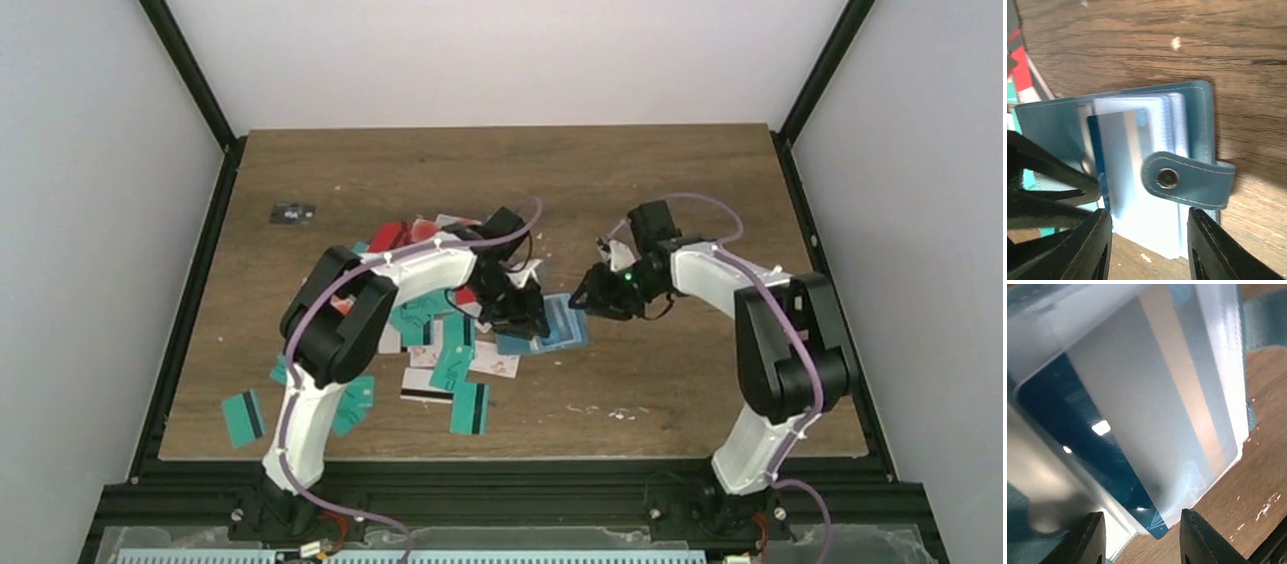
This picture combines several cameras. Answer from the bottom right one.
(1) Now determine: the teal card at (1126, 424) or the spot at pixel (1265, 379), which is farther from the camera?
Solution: The spot at pixel (1265, 379).
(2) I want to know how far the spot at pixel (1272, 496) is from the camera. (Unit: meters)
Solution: 0.230 meters.
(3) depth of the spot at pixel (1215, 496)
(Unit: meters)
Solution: 0.158 meters.
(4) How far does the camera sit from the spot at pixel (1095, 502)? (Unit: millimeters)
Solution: 92 millimeters.
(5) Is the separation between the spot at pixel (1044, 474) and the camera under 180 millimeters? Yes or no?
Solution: Yes.
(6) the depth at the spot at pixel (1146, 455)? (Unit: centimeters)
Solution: 9.2 centimeters.
